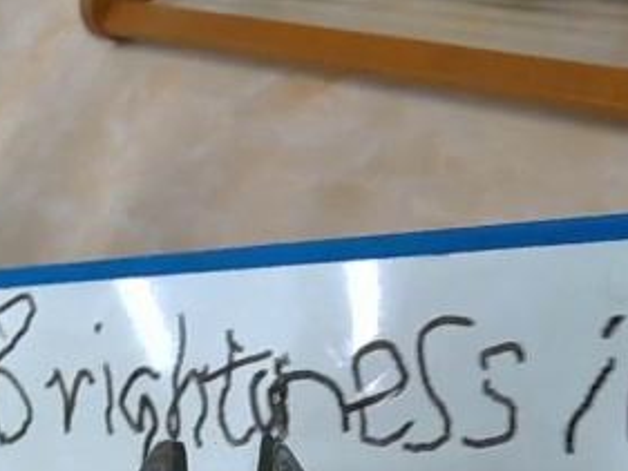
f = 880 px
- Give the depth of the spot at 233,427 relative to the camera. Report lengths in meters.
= 0.235
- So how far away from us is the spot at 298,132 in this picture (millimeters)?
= 453
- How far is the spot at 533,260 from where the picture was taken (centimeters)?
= 20.6
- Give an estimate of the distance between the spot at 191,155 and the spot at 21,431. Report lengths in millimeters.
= 235
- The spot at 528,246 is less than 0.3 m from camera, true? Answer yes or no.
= yes
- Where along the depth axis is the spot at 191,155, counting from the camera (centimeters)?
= 46.8
